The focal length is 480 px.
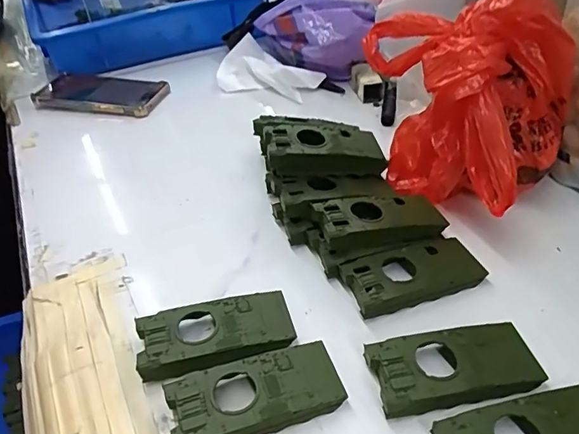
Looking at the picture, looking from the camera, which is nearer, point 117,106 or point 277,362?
point 277,362

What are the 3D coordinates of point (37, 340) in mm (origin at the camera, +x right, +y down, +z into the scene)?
(-185, 91, 357)

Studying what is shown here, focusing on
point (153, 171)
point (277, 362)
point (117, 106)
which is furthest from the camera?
point (117, 106)

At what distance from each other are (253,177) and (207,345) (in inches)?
8.36

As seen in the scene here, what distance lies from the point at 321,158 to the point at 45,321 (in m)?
0.255

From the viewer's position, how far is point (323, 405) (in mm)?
291

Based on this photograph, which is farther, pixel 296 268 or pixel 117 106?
pixel 117 106

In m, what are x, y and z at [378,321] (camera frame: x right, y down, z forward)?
(0.065, 0.076, 0.351)

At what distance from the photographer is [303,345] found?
32.5cm

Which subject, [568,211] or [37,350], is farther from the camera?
[568,211]

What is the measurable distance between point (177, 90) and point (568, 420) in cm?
59.0

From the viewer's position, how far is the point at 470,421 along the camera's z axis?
0.880ft

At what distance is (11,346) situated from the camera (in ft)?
2.157

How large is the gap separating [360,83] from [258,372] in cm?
41.3

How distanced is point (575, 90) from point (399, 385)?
1.005 ft

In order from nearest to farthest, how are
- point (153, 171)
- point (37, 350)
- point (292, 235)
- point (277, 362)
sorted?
point (277, 362)
point (37, 350)
point (292, 235)
point (153, 171)

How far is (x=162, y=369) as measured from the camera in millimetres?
315

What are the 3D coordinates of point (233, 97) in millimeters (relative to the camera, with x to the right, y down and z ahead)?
(-75, -159, 650)

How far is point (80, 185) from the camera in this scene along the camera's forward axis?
1.705 ft

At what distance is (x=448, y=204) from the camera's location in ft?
1.456

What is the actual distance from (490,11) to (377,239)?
188 millimetres

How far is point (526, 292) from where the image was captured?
1.183ft

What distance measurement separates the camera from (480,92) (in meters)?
0.360
